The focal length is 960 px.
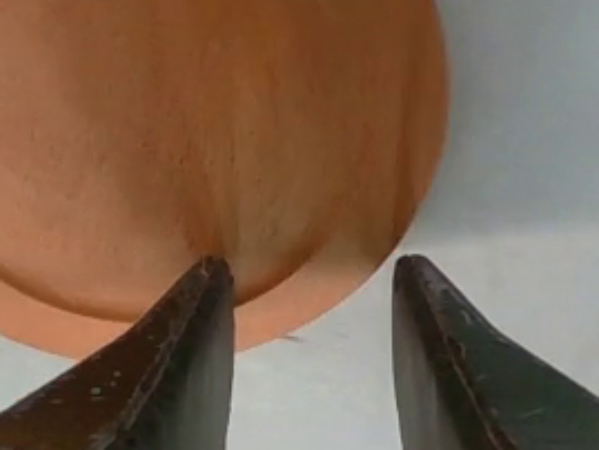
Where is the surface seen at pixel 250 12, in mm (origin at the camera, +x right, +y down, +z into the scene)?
(-7, -30, 133)

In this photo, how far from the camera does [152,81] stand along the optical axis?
0.451ft

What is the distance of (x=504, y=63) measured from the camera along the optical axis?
14.4 centimetres

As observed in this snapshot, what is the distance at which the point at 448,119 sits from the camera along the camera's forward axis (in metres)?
0.15

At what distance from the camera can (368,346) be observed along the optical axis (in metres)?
0.17

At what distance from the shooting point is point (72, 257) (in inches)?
5.95

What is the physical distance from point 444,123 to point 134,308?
0.06m

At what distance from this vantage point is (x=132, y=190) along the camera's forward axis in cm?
14.6

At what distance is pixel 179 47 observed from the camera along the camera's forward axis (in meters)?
0.14

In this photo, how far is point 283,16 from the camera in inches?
5.26

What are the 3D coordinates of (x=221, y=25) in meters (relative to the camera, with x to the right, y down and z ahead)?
(-0.011, -0.028, 0.134)

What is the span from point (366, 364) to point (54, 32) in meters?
0.08

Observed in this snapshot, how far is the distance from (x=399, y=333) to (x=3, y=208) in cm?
6.5

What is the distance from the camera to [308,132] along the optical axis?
0.466 feet

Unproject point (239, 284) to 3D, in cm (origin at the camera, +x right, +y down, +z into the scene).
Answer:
(-1.0, 0.9, 15.5)

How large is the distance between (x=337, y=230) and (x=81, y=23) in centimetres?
5.0
